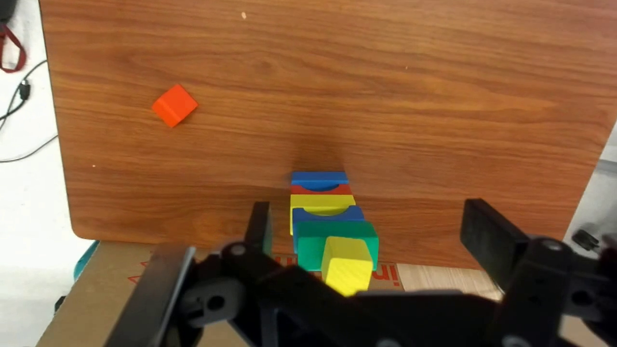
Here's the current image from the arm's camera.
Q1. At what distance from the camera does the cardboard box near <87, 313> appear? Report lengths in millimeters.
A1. 369

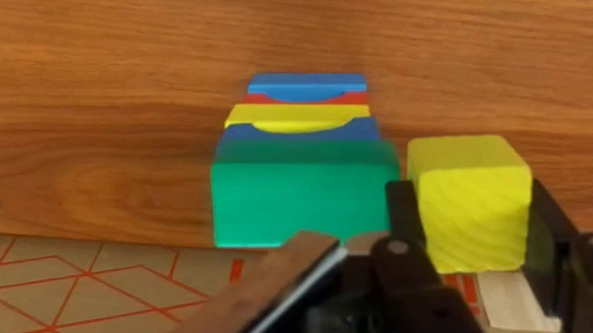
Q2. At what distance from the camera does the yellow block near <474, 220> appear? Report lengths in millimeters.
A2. 154

